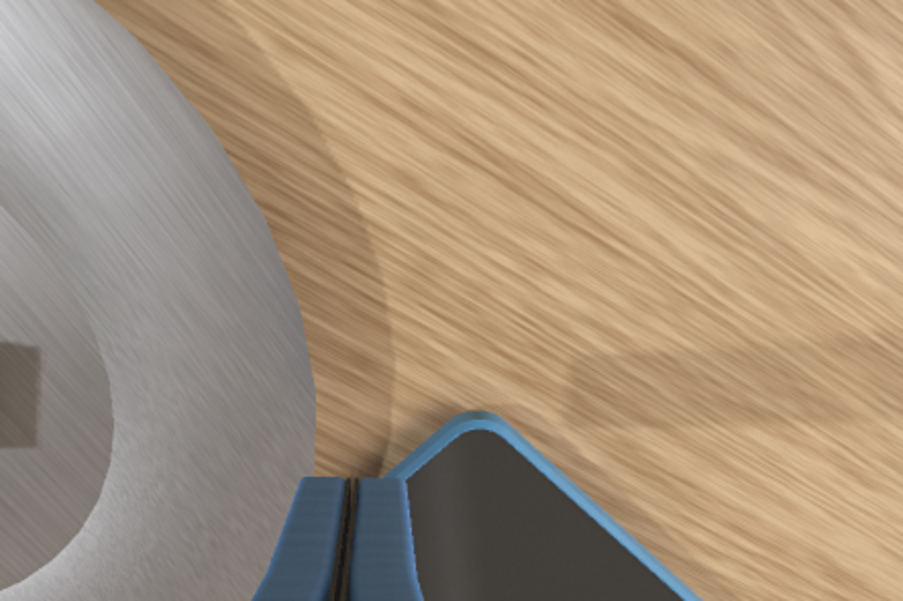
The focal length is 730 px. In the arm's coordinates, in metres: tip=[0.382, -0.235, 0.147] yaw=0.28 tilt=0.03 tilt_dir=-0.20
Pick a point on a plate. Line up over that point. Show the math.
Plate: pixel (19, 331)
Spot straight below the gripper: (362, 400)
Error right in the picture ≈ -0.086 m
Error up in the picture ≈ 0.022 m
Picture right, in the arm's axes = (cos(yaw), sin(yaw)) = (cos(0.28), sin(0.28)) = (0.961, 0.276)
Picture up, in the arm's axes = (-sin(yaw), cos(yaw)) = (-0.276, 0.961)
Move = error right × picture right + error up × picture up = -0.086 × (0.961, 0.276) + 0.022 × (-0.276, 0.961) = (-0.089, -0.003) m
Target = tip + move = (0.382, -0.235) + (-0.089, -0.003) = (0.293, -0.238) m
Distance to move = √((-0.089)² + (-0.003)²) = 0.089 m
Lined up to begin with (within 0.02 m)? 0.089 ≥ 0.02, so no
